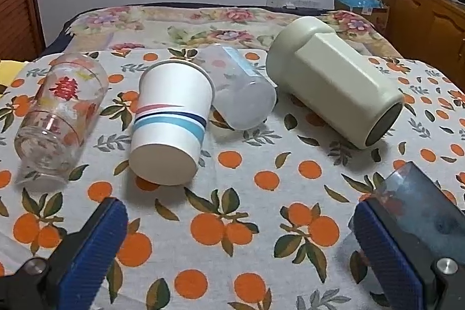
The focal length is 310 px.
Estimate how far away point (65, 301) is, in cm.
6.1
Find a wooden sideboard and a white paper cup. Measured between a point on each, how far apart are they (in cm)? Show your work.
Wooden sideboard: pixel (430, 28), depth ≈ 149.5 cm
White paper cup: pixel (175, 92), depth ≈ 23.2 cm
Offset across the image ≈ 123.6 cm
Depth offset = 149.5 − 23.2 = 126.3 cm
Distance = √(offset across the image² + depth offset²) = √(123.6² + 126.3²) = 176.7 cm
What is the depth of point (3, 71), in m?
0.471
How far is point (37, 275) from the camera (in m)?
0.062
